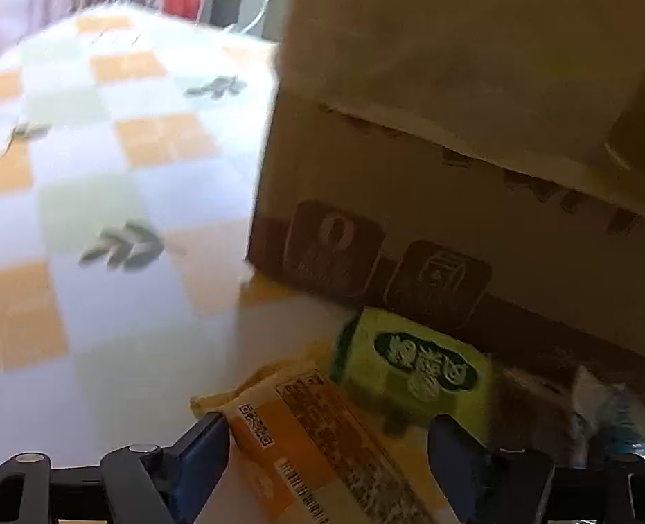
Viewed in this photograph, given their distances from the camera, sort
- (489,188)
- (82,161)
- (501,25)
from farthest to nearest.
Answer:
(82,161), (489,188), (501,25)

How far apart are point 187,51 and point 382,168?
10.54 inches

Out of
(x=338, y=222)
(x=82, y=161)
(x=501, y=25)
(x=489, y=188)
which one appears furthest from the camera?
(x=82, y=161)

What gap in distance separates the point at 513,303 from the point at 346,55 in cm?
11.2

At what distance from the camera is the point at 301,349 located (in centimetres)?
20.1

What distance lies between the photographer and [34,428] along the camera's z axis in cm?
15.2

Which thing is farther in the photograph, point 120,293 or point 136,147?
point 136,147

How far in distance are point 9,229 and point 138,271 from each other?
2.78 inches

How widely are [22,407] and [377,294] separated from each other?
0.471ft

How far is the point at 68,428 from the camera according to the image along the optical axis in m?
0.156

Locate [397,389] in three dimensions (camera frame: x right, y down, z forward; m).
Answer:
(0.026, 0.043, 0.173)

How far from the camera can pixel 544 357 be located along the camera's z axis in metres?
0.206

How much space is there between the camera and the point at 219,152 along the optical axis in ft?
0.922

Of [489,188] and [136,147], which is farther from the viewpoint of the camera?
[136,147]

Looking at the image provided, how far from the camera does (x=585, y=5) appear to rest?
0.113 meters

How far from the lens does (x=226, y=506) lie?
15.1 centimetres

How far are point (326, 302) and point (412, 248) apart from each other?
0.050 meters

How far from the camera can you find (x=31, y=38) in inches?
13.69

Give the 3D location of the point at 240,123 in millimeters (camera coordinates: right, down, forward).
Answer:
(-50, -84, 306)

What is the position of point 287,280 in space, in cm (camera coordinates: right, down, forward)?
(-1.5, 0.8, 21.8)

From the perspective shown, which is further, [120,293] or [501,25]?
[120,293]

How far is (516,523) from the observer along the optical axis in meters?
0.069

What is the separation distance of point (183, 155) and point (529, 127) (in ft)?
0.621
